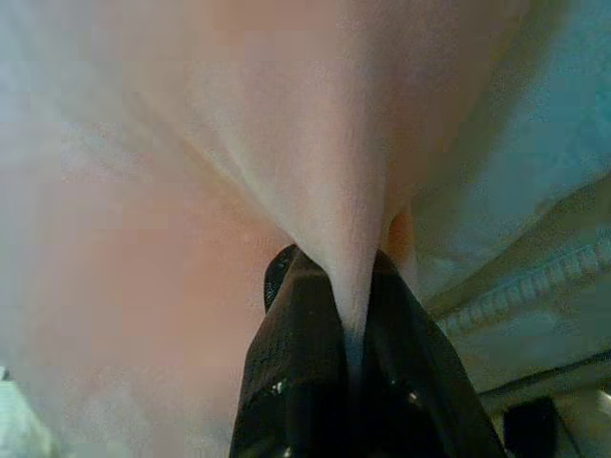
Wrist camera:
Q1. Tell me the distance from the viewpoint to the point at (x=386, y=392).
Options: 2.3 in | 3.9 in
A1. 2.3 in

Q2. The point at (x=265, y=318) and the point at (x=253, y=360): distance?
A2. 0.3 in

Q3. Estimate the true distance between the point at (x=386, y=392) and the point at (x=484, y=289).
Options: 5.4 in | 23.1 in | 11.1 in
A3. 5.4 in

Q4. How much distance separates the camera from the point at (x=253, y=360)?
Options: 19.5 in | 5.0 in | 2.6 in | 9.9 in
A4. 2.6 in

Q5. The point at (x=484, y=289) or the point at (x=337, y=351), which one's closer?
Options: the point at (x=337, y=351) | the point at (x=484, y=289)
A5. the point at (x=337, y=351)

Q6. Looking at this photo, is the point at (x=265, y=318) or the point at (x=254, y=249) farther from where the picture was taken?
Options: the point at (x=265, y=318) | the point at (x=254, y=249)
A6. the point at (x=254, y=249)

